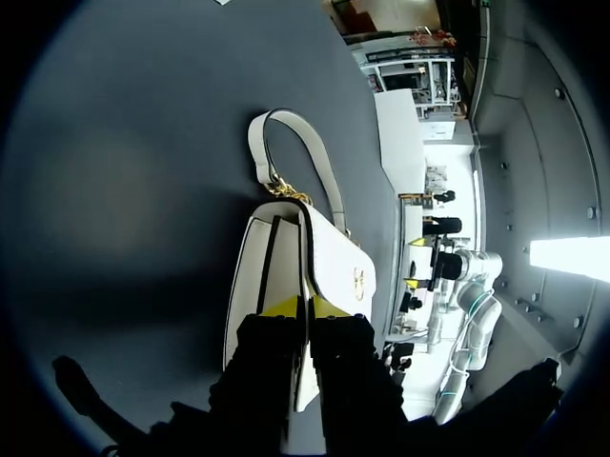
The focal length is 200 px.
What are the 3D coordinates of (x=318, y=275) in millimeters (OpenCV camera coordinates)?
(8, 29, 116)

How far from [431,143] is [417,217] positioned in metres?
3.884

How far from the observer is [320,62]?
25.0cm

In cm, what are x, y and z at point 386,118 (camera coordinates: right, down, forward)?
(28.4, -37.7, 58.8)

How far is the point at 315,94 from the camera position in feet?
0.768

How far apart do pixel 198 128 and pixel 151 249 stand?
0.081 meters

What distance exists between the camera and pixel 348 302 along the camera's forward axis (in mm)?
152

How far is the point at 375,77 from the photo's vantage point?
2645mm

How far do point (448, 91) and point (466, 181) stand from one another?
2848 mm

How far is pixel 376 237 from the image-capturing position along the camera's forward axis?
20.40 inches

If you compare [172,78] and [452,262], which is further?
[452,262]

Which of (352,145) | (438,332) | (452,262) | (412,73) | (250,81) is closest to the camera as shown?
(250,81)

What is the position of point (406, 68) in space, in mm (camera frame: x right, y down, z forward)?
(1632, -2547, 2164)

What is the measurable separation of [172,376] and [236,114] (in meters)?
0.195

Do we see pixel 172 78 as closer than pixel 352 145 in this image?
Yes

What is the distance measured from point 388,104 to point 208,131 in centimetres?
70.7

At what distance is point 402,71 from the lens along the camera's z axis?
2.217m

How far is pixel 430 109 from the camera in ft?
10.066

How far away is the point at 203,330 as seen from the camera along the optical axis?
4.39 inches

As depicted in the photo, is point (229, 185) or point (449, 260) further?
point (449, 260)

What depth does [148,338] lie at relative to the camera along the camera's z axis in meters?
0.077

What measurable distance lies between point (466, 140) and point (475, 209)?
1.830 metres

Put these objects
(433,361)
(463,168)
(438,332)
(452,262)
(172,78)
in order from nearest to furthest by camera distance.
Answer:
(172,78) → (452,262) → (438,332) → (433,361) → (463,168)
